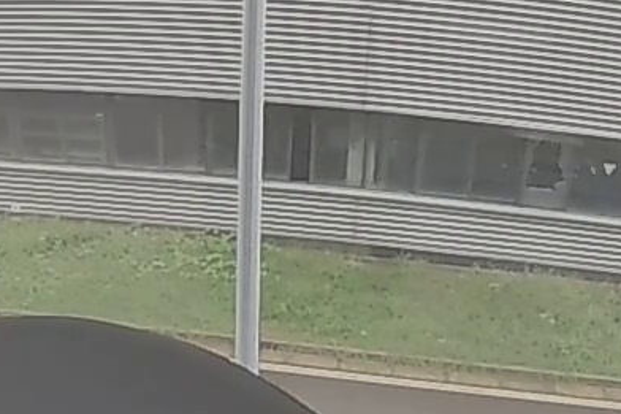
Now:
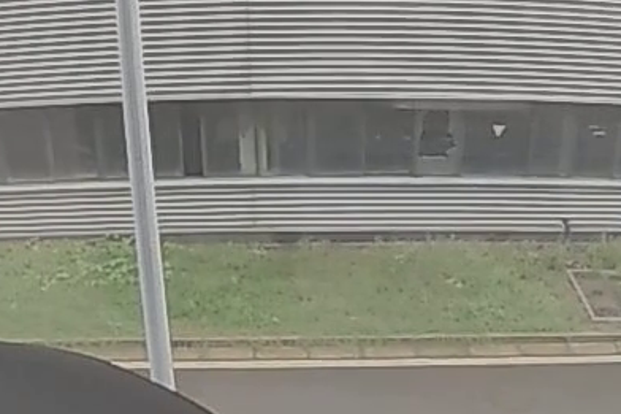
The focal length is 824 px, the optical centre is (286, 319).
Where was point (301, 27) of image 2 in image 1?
[428, 46]
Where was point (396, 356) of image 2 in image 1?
[485, 385]
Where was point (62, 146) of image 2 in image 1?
[174, 137]
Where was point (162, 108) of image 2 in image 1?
[277, 110]
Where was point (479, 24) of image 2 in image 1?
[605, 60]
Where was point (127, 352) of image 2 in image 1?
[224, 349]
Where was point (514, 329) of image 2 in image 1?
[606, 371]
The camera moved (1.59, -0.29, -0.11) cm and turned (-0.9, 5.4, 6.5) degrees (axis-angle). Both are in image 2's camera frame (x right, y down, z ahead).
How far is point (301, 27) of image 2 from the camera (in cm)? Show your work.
In image 1: (428, 46)
Lens distortion: too large to triangulate
Estimated depth ≈ 65.5 cm
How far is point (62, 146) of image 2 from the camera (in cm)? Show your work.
In image 1: (174, 137)
Lens distortion: too large to triangulate
Estimated depth ≈ 70.3 cm
